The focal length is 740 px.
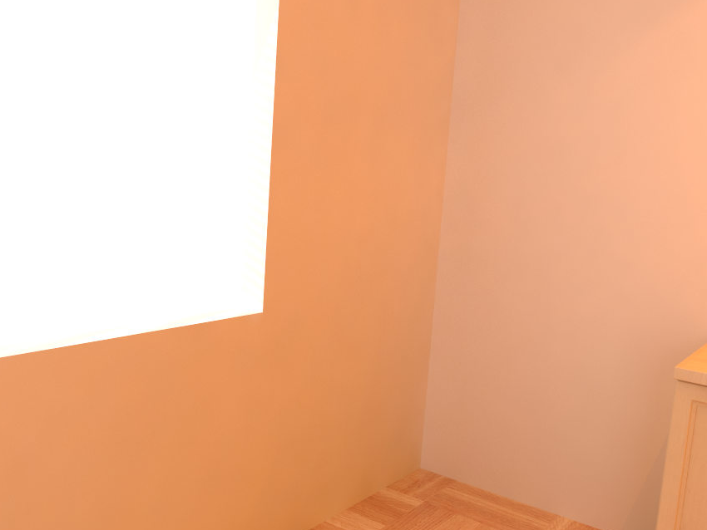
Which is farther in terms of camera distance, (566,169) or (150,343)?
(566,169)

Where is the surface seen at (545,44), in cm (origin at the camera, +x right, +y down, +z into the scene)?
(78, -90, 300)

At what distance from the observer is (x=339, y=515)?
2.98 metres

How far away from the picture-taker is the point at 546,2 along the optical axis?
9.78 feet

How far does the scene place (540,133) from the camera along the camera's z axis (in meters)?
3.03

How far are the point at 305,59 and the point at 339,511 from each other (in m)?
1.78

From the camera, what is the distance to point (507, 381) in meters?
3.20

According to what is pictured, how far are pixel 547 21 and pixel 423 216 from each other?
95 cm

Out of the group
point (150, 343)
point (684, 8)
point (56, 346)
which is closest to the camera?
point (56, 346)

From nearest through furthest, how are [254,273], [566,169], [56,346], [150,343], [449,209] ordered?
[56,346]
[150,343]
[254,273]
[566,169]
[449,209]

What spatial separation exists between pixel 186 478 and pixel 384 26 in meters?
1.76

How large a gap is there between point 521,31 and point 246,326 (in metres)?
1.70

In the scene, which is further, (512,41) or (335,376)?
(512,41)

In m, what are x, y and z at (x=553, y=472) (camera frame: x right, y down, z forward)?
(0.85, 0.88, 3.10)

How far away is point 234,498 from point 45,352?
3.02 ft

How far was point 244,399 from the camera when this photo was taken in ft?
8.06

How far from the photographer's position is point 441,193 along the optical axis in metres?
3.31

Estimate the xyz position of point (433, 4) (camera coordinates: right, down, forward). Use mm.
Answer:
(332, -1078, 3048)

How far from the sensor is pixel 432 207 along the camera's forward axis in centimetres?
327

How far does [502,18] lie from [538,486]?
6.56 ft

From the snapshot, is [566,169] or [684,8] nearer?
[684,8]

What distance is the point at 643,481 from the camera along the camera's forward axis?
2.87 meters

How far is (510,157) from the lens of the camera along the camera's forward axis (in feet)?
10.2
